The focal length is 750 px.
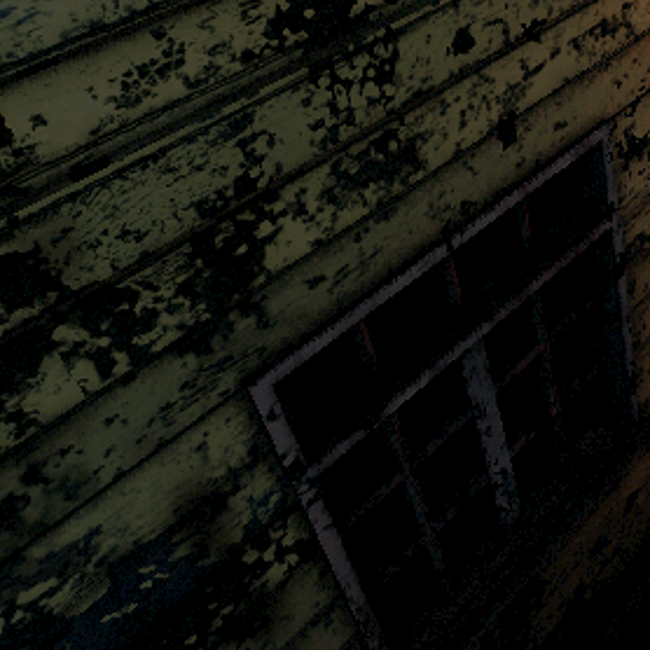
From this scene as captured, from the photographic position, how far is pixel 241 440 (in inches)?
76.0

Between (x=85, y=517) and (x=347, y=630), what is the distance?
1.05 meters

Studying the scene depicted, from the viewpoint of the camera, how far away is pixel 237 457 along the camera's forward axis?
194 cm

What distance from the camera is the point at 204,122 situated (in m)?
1.51

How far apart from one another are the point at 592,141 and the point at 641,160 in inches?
15.8

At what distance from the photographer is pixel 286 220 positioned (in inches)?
68.6

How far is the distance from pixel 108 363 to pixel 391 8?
101 cm

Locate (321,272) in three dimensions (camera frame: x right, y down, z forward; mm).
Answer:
(-1, -142, 1870)

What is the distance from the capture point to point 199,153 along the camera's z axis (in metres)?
1.54

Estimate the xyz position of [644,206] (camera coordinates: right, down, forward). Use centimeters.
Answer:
(120, -44, 265)

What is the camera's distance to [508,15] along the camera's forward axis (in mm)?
1862

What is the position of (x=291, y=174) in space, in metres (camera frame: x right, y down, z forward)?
(-0.07, -0.35, 1.71)

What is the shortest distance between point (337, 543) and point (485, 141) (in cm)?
120

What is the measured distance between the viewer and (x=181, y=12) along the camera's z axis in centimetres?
141

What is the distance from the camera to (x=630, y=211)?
2.57 meters

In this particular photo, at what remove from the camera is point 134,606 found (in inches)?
76.6

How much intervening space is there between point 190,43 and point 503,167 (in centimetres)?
103

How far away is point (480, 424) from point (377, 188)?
1.07 metres
